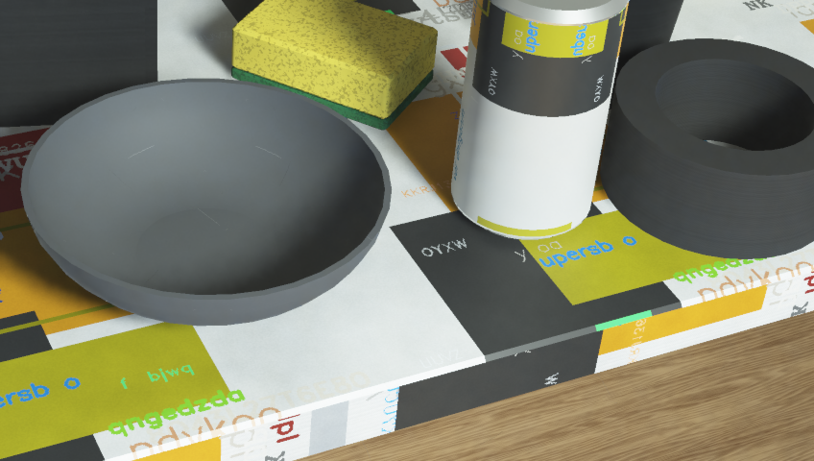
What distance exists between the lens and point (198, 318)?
2.269ft

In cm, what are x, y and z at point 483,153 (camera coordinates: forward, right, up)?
(77.3, 3.4, 3.4)

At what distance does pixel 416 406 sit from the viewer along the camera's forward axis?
729mm

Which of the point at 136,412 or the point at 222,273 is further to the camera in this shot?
the point at 222,273

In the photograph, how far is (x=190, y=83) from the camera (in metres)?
0.798

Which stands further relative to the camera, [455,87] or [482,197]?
[455,87]

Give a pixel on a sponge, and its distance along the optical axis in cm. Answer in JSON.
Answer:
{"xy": [337, 56], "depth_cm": 84.8}

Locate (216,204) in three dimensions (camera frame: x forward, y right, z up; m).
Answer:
(0.792, -0.087, 0.012)

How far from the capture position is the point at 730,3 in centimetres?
98.2

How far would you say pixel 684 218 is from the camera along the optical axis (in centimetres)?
79.1

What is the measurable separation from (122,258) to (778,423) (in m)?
1.007

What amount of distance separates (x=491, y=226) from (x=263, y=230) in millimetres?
104

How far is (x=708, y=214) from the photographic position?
0.785 meters

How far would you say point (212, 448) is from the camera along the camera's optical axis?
27.09 inches

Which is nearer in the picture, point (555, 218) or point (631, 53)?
point (555, 218)

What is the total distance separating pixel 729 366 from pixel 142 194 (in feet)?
3.306

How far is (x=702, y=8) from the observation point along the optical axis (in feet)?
3.200

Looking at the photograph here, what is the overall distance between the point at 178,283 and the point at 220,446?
0.088m
